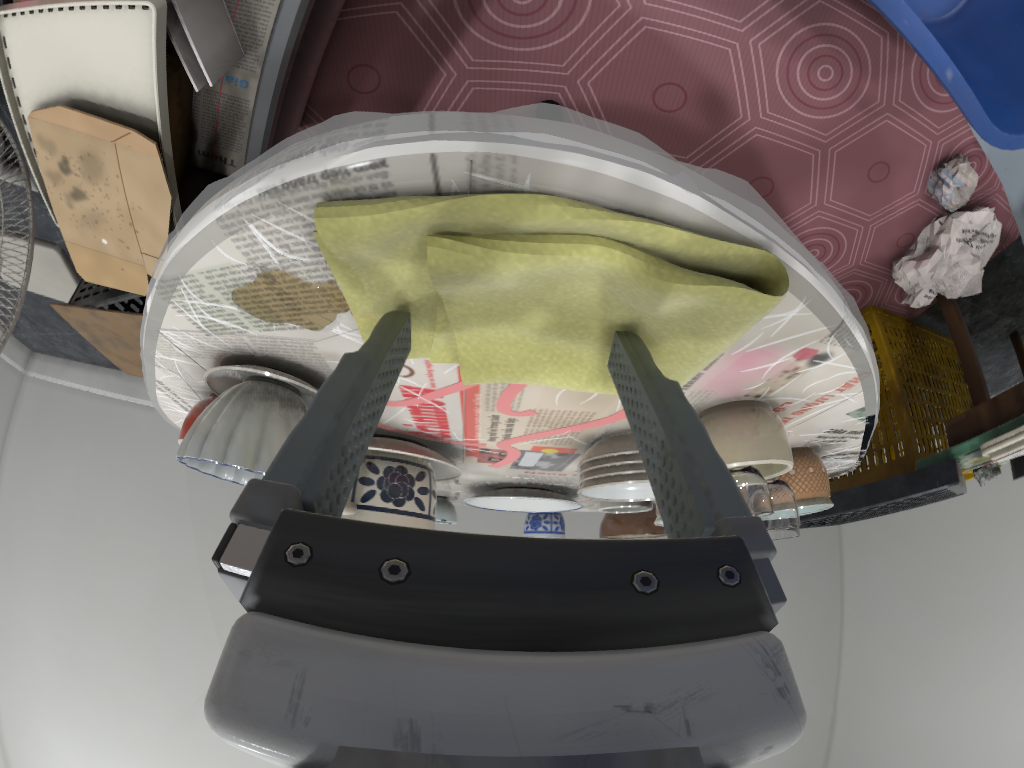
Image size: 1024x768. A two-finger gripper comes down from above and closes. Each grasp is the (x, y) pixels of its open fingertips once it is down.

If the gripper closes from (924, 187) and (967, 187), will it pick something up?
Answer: Yes

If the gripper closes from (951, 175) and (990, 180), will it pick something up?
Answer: No

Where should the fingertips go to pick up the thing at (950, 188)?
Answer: [[934, 200], [971, 158]]

